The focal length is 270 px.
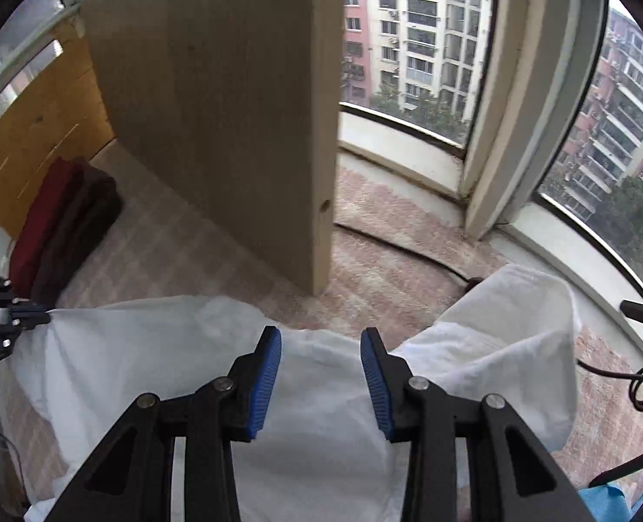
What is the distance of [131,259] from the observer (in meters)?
0.195

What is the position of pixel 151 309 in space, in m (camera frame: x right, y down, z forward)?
(-0.118, 0.033, 0.154)

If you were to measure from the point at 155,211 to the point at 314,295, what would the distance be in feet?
0.602

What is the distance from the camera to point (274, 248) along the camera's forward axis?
0.156 metres

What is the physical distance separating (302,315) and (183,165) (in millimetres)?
150

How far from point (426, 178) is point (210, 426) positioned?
7.87 inches

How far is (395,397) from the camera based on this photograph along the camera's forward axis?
0.069m

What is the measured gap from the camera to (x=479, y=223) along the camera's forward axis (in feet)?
0.512

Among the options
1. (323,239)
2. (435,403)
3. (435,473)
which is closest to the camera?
(435,473)

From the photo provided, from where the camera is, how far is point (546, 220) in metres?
0.151

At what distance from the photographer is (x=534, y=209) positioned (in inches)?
6.13

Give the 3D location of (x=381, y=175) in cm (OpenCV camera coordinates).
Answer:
(4.7, -6.7, 19.7)

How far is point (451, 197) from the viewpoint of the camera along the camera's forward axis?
0.592 feet

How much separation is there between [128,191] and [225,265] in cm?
20.0

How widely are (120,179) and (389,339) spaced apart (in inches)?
14.46

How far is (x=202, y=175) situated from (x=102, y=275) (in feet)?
0.491

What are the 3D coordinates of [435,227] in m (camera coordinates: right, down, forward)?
(0.079, -0.024, 0.170)

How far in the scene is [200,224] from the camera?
0.659 ft

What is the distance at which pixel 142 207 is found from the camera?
227 mm

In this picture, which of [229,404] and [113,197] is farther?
[113,197]

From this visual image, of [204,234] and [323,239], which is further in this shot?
[204,234]

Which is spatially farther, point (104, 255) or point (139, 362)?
point (104, 255)

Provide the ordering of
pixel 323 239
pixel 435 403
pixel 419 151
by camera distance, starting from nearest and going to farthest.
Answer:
pixel 435 403, pixel 323 239, pixel 419 151
